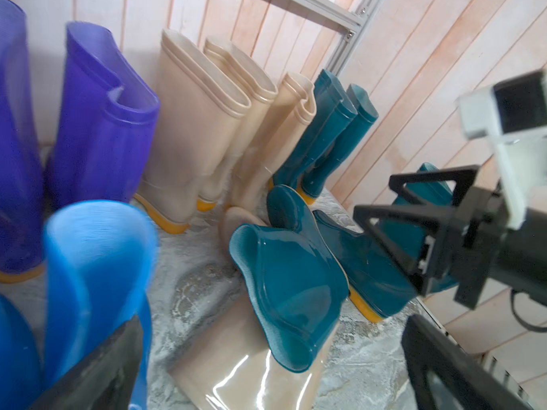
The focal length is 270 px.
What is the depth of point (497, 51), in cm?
54.2
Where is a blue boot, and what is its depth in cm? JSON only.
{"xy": [312, 181], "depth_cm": 64.6}
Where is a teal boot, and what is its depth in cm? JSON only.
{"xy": [336, 111], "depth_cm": 48.6}
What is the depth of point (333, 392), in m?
0.394
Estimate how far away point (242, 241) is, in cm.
30.6
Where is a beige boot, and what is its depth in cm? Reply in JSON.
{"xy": [206, 106], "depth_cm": 32.7}
